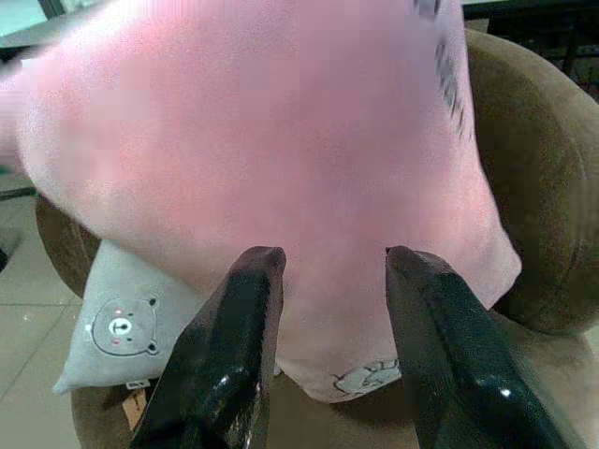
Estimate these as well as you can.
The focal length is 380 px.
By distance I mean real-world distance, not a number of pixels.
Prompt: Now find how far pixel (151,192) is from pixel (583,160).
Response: 52.7 cm

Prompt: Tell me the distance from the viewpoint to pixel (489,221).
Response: 32.1 cm

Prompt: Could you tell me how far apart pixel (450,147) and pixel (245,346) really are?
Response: 21.1 cm

